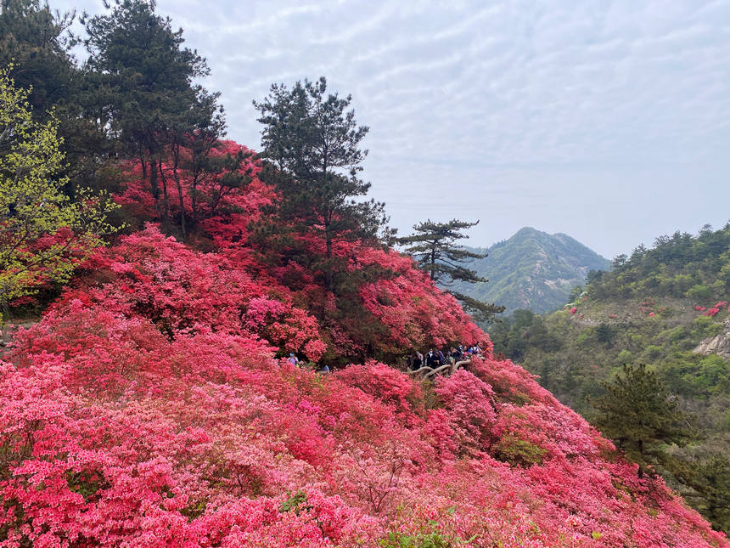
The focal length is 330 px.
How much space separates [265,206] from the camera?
17.7 meters

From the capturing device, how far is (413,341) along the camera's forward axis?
62.2 ft

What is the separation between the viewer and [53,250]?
10.4 meters

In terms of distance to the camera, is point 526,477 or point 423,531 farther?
point 526,477

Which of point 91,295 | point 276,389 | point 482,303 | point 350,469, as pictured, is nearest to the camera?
point 350,469

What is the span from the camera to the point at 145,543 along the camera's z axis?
3.67 metres

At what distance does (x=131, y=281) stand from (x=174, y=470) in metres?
10.3

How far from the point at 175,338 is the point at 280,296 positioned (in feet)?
16.6

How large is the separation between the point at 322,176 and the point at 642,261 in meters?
87.0

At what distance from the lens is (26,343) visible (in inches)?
334

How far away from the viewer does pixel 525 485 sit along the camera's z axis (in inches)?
408

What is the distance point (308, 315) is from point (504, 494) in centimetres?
1053

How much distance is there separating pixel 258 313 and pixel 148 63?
54.3 ft

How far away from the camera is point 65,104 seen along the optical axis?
15.2 metres

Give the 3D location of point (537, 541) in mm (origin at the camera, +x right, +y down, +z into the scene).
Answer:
(2446, 3787, 4613)

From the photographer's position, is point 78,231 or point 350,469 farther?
point 78,231

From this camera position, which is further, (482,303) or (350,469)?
(482,303)

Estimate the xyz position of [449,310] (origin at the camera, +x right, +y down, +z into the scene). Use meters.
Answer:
(6.44, 2.78, 24.83)

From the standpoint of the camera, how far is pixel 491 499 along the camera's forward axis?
798cm

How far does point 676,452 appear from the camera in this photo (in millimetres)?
27484

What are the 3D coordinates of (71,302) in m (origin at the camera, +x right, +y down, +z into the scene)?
(-9.51, 0.91, 10.56)

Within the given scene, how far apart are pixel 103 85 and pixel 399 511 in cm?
2294

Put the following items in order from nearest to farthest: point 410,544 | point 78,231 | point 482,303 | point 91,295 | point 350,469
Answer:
point 410,544
point 350,469
point 91,295
point 78,231
point 482,303
